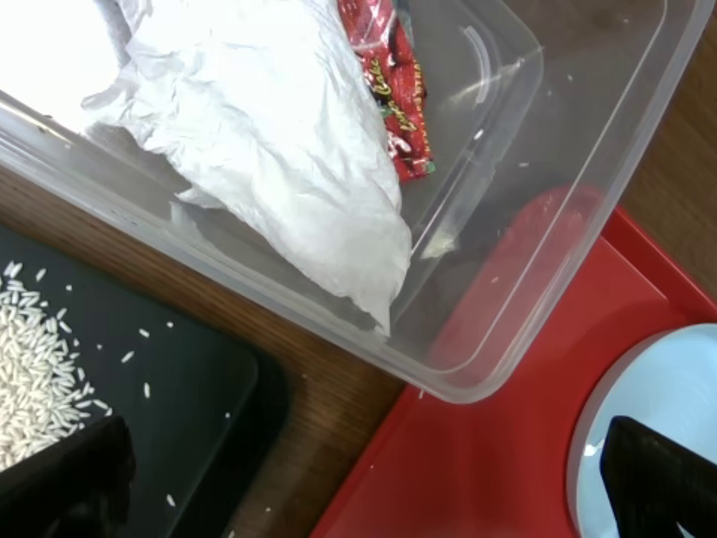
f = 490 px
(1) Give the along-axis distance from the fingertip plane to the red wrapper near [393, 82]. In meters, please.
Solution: 0.174 meters
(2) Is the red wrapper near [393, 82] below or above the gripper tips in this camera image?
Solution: above
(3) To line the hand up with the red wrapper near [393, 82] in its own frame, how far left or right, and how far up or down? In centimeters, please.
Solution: right by 1.1 centimeters / up by 5.1 centimeters
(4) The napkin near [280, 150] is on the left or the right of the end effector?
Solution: left
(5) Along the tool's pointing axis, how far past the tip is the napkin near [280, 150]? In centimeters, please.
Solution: 11.9 centimeters
